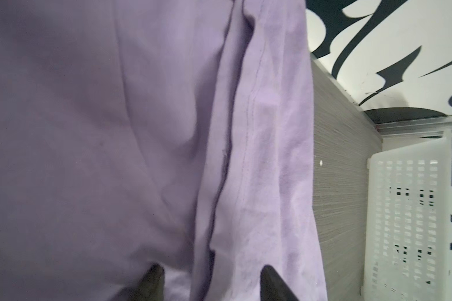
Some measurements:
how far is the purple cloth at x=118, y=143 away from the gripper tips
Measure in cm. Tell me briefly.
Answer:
Close to 7.4 centimeters.
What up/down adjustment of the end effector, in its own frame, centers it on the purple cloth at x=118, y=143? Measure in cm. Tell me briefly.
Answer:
Shift 5.6 centimeters up.
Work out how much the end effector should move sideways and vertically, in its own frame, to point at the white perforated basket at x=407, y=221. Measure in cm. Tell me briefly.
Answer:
The gripper should go 34.0 centimeters right and 13.9 centimeters down.
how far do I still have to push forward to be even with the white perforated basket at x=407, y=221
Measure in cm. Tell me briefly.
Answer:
19.4 centimeters.
